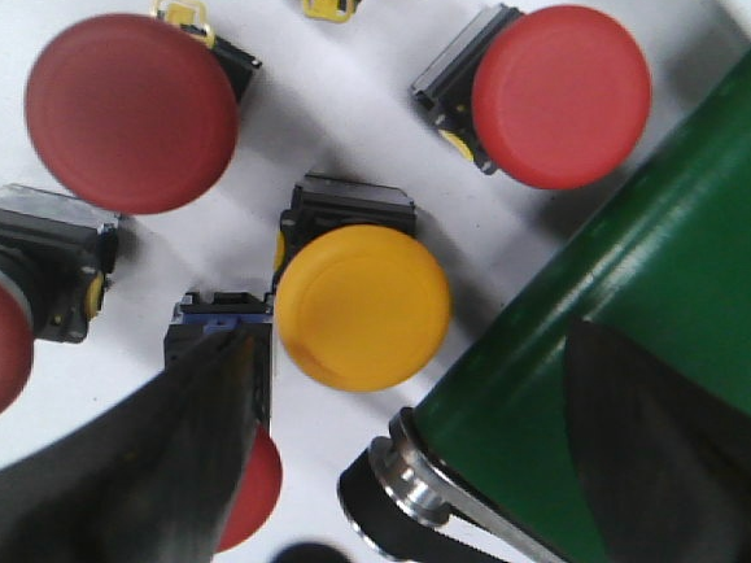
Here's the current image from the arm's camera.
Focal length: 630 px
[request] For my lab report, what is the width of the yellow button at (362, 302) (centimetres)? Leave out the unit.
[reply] 3.8
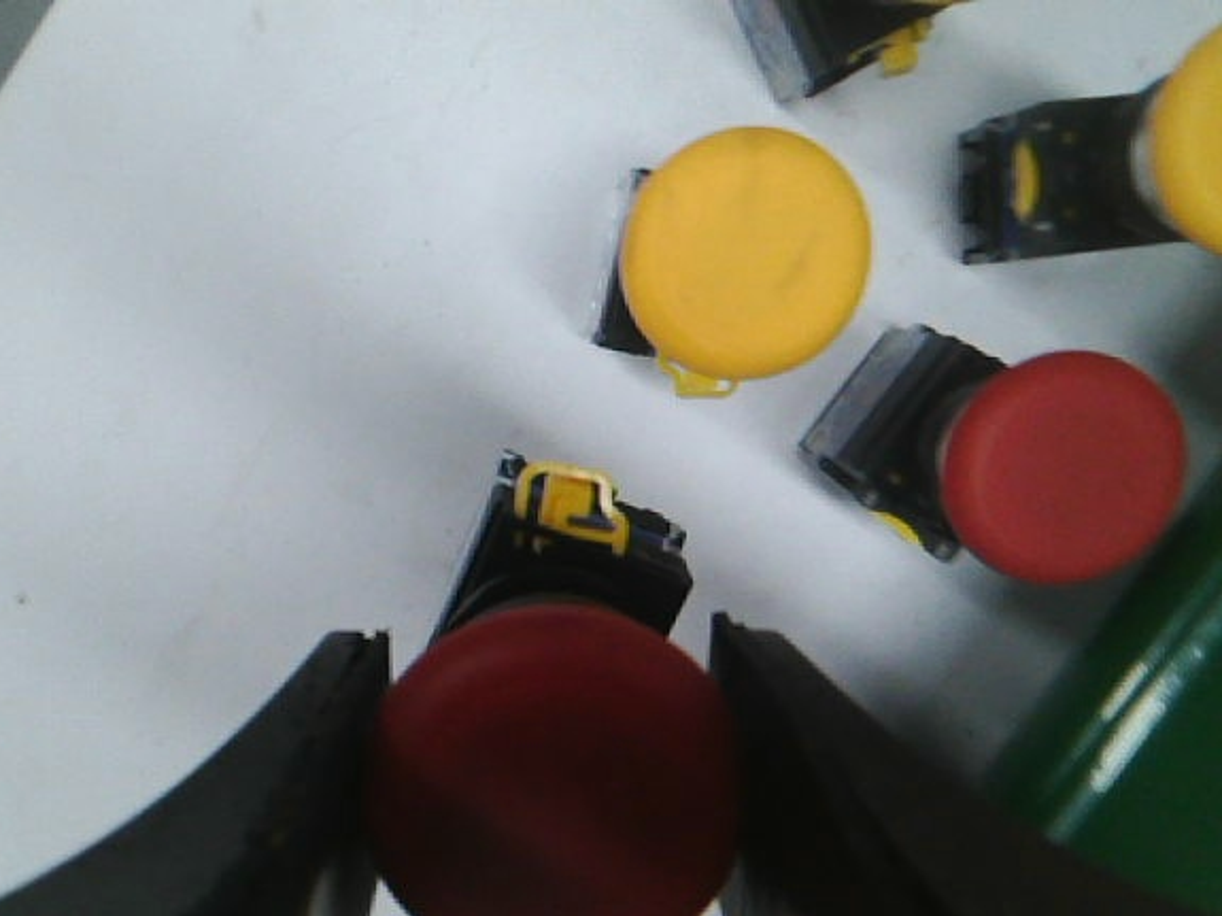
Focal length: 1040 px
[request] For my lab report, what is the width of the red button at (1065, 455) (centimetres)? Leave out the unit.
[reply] 3.7
